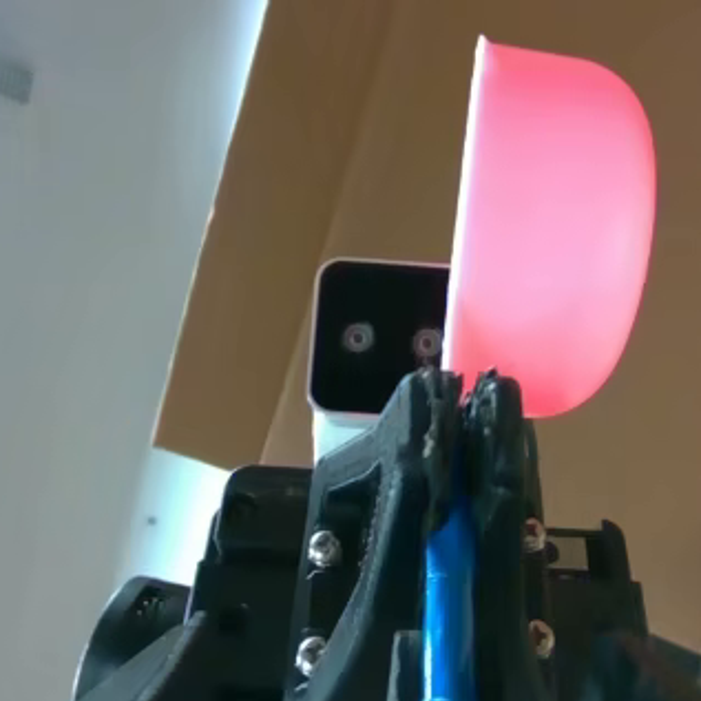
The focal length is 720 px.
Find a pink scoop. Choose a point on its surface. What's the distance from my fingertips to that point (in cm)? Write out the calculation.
Where the fingertips would meet: pixel (404, 660), depth ≈ 9.5 cm
Pink scoop: pixel (553, 233), depth ≈ 10.9 cm
Ahead = object depth - fingertip depth = 10.9 - 9.5 = 1.4 cm
Right of the fingertips ≈ 2.3 cm
Down from the fingertips ≈ -6.0 cm
Straight-line distance = √(ahead² + right² + down²) = √(1.4² + 2.3² + (-6.0)²) = 6.6 cm
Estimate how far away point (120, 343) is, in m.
2.15
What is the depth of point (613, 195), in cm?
10.9
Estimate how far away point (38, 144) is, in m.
2.03
